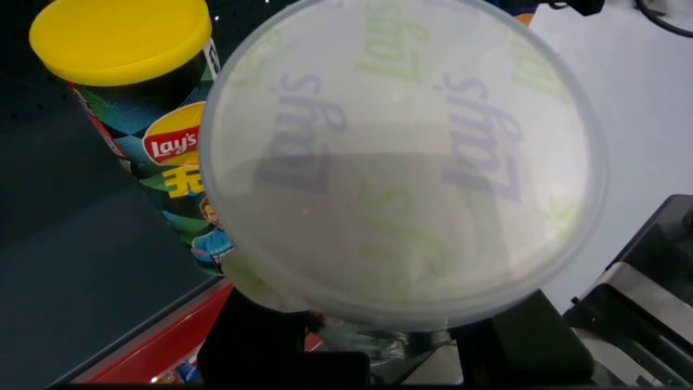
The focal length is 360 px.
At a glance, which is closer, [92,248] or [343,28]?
[343,28]

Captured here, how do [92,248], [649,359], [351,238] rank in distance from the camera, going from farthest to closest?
[649,359]
[92,248]
[351,238]

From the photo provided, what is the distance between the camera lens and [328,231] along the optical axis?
0.065m

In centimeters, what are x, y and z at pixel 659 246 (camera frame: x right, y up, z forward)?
(45.5, -6.7, 50.3)

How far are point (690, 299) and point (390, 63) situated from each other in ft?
2.020

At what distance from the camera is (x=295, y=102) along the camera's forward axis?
7.2 centimetres

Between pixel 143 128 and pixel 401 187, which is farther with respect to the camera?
pixel 143 128

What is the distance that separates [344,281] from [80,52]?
0.143 meters

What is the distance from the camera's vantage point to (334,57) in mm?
77

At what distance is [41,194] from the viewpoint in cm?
34.6

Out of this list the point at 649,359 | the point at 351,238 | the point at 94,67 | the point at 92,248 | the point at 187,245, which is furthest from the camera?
the point at 649,359

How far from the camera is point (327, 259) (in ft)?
0.205

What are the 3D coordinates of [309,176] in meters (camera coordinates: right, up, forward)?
(-0.007, 0.005, 0.069)

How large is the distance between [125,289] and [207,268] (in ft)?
0.245

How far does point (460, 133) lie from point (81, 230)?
37.1cm

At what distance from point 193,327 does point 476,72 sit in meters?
0.292

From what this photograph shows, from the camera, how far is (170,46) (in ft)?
0.462

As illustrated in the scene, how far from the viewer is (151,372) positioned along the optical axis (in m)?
0.278

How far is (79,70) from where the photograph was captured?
13.3cm

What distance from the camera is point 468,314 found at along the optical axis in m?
0.060

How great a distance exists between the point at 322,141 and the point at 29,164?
1.428 feet

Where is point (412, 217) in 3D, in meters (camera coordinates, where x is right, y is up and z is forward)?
(0.012, -0.003, 0.064)

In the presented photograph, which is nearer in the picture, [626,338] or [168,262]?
[168,262]
